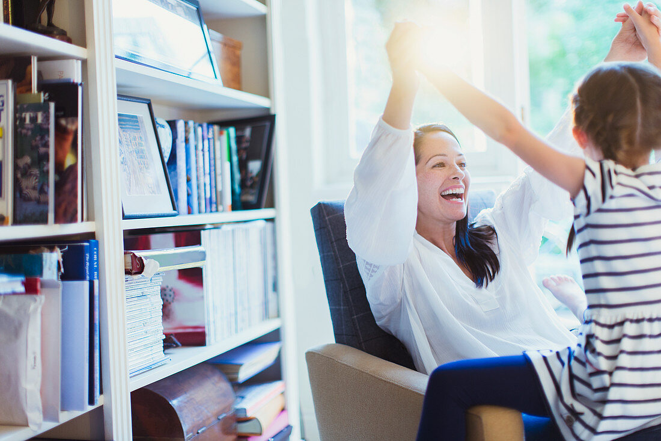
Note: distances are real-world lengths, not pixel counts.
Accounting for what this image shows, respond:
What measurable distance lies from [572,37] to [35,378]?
81.4 inches

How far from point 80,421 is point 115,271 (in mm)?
350

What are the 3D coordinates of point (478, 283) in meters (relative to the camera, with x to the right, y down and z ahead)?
(0.34, 0.15, 1.27)

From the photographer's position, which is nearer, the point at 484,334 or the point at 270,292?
the point at 484,334

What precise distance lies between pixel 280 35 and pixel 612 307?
1.55 m

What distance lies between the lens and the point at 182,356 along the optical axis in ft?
4.73

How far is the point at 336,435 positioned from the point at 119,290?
57 centimetres

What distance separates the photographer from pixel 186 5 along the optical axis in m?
1.59

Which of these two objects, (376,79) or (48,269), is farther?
(376,79)

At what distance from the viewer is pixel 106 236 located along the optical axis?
1.14m

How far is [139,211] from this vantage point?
52.6 inches

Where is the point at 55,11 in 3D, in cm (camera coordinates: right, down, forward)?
(-58, -44, 117)

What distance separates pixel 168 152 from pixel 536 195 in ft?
3.14

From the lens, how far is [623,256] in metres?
0.85

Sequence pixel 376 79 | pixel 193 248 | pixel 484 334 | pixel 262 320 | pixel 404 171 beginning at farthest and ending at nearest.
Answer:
pixel 376 79
pixel 262 320
pixel 193 248
pixel 484 334
pixel 404 171

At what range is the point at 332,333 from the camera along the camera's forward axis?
216 centimetres

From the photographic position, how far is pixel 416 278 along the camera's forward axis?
4.01 ft

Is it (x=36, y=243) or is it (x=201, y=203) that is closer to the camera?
(x=36, y=243)

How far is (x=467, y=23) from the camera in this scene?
2154 millimetres

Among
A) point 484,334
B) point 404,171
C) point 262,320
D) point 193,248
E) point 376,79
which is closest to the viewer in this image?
point 404,171

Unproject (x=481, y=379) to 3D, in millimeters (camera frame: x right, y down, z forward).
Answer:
(249, 263, 917)

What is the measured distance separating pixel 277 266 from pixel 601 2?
154 centimetres

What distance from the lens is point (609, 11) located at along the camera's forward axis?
2.05 meters
